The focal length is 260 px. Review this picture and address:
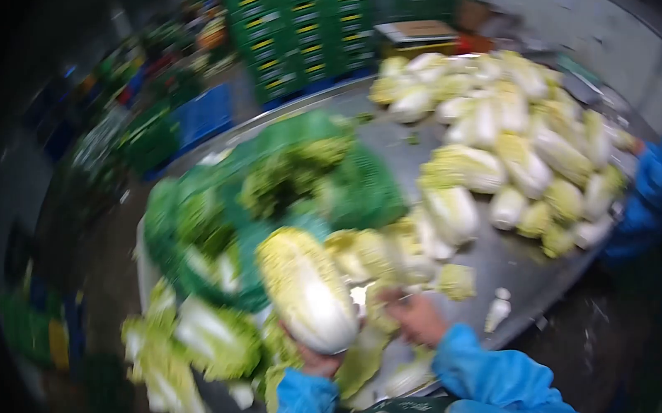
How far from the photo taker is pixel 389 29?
5.342ft

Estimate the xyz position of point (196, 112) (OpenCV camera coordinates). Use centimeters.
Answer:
(-137.0, -90.9, 215.8)

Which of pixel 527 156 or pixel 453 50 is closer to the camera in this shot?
pixel 527 156

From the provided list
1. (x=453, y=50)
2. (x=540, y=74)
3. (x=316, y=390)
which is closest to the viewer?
(x=316, y=390)

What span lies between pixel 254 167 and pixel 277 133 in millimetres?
135

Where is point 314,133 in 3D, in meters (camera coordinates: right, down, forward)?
(-0.049, -0.203, 0.693)

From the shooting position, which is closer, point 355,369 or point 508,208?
point 355,369

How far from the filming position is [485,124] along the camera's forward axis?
63.8 centimetres

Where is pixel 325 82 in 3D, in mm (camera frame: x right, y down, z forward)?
(-83, -1136, 2149)

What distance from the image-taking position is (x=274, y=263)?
1.212 ft

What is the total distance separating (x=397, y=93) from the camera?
0.872 m

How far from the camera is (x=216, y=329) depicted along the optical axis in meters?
0.555

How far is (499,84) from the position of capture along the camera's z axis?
68.6 centimetres

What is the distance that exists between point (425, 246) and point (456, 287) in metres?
0.132

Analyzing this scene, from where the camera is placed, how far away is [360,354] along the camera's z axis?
1.593ft

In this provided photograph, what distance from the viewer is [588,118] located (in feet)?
1.339

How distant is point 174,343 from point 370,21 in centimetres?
232.1

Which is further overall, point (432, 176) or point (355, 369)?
point (432, 176)

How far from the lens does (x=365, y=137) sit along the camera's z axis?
857 millimetres

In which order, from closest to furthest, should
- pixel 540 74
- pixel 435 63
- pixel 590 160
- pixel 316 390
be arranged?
pixel 316 390, pixel 590 160, pixel 540 74, pixel 435 63

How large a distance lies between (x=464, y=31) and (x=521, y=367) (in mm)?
2491

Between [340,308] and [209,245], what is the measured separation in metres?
0.524

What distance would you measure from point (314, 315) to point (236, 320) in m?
0.355
